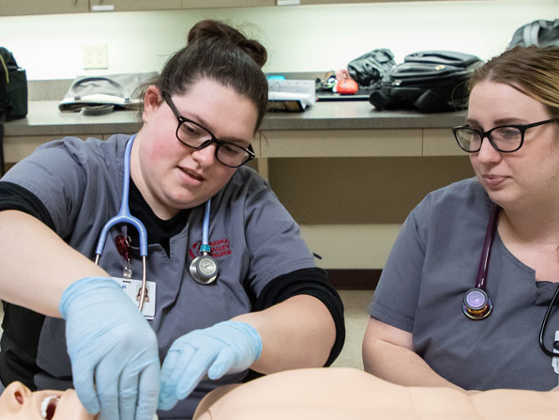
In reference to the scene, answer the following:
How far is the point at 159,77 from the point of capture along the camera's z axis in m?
1.25

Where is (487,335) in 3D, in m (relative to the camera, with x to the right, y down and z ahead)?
(0.35, 0.21, 1.24)

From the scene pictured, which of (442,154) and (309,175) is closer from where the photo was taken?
(442,154)

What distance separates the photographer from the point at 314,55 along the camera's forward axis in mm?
3579

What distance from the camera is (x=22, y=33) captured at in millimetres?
3511

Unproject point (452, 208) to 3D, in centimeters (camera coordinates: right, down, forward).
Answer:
(31, 0, 134)

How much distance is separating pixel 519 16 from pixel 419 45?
1.55ft

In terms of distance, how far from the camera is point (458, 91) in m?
2.74

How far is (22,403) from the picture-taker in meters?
0.88

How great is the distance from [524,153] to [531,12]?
2.58 metres

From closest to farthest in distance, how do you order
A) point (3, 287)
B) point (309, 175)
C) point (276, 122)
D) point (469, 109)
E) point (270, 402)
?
1. point (270, 402)
2. point (3, 287)
3. point (469, 109)
4. point (276, 122)
5. point (309, 175)

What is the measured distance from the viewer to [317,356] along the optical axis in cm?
111

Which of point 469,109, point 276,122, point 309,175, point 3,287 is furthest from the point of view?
point 309,175

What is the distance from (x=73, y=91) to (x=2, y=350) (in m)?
2.14

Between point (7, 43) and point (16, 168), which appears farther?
point (7, 43)

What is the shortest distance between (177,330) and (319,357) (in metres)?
0.25

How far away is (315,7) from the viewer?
3.51 m

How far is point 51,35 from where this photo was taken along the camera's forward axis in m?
3.52

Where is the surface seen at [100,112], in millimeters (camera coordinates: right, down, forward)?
(-761, -415, 2984)

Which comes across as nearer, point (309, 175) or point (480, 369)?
point (480, 369)

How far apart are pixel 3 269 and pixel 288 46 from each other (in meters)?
2.76

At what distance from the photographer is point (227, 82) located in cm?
117

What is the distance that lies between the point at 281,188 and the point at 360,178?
14.4 inches
